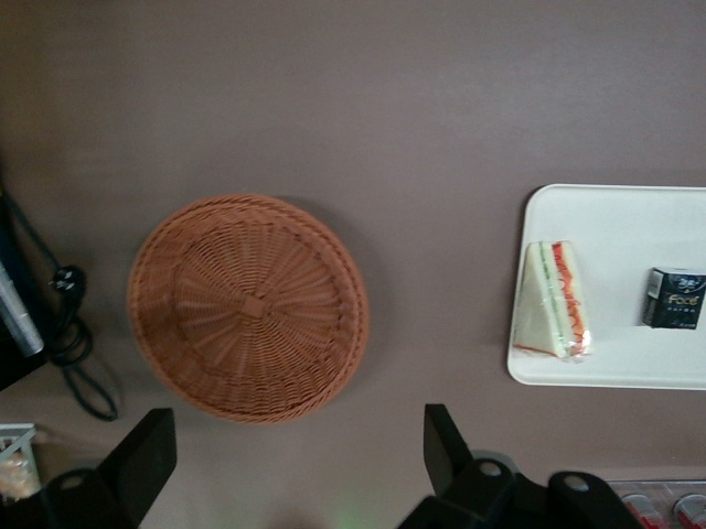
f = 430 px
| camera depth of the small black box seen at 673,298 | 515 millimeters |
| the cream tray seen at 617,220 distance from viewpoint | 520 millimeters |
| the reddish-brown wicker basket seen at 248,310 depth value | 557 millimeters |
| the cream tray seen at 617,220 ↔ the sandwich seen at 554,303 distance | 128 millimeters |
| the sandwich seen at 554,303 depth | 520 millimeters |
| the point at 622,154 observed depth | 501 millimeters |
